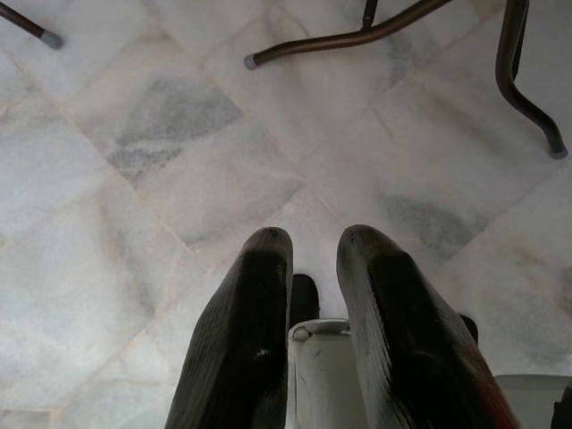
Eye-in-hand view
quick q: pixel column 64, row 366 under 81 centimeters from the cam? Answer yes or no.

Yes

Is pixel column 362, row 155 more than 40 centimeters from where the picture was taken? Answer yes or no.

Yes

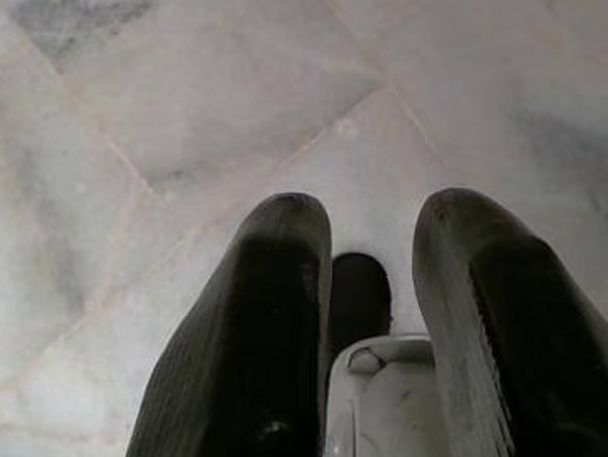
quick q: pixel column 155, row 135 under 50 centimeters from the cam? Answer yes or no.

No

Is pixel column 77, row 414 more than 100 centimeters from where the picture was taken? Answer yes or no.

No

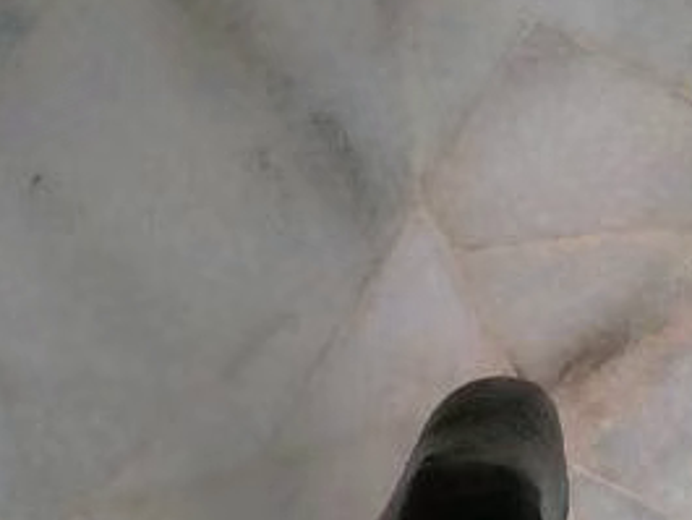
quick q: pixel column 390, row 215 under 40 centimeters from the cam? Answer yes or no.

No

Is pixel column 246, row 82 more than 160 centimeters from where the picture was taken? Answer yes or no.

No

